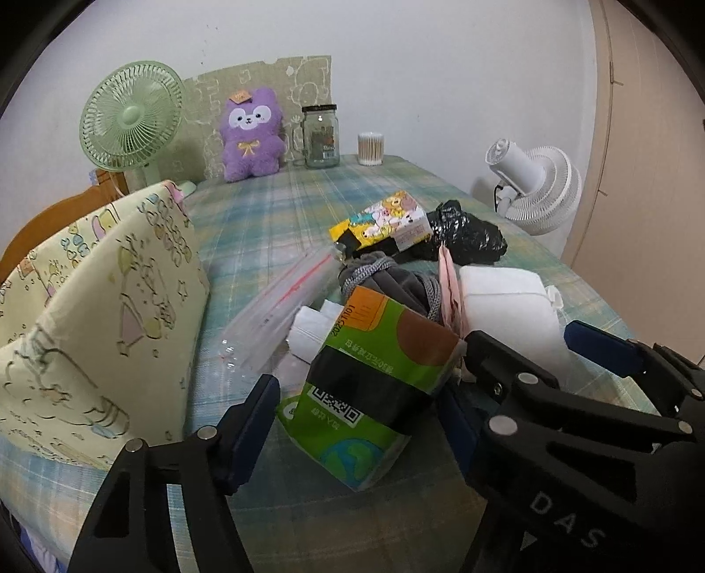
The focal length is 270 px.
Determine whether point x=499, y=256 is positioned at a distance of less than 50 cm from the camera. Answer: yep
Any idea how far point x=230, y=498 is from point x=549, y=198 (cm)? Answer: The 3D distance between point x=230, y=498 and point x=549, y=198 comes to 78 cm.
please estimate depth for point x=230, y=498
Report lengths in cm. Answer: Point x=230, y=498 has a depth from the camera of 9 cm.
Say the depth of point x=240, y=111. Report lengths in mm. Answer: Relative to the camera, point x=240, y=111 sits at a depth of 419 mm.
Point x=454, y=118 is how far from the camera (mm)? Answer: From where the picture was taken, point x=454, y=118 is about 581 mm away.
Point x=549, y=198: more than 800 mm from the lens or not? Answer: nope
